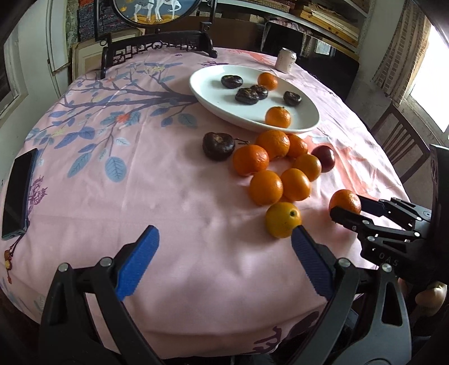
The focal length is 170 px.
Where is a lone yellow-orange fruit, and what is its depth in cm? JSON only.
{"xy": [283, 219], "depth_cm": 14.2}
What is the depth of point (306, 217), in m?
0.181
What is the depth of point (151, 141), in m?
0.213
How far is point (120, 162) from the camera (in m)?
0.184
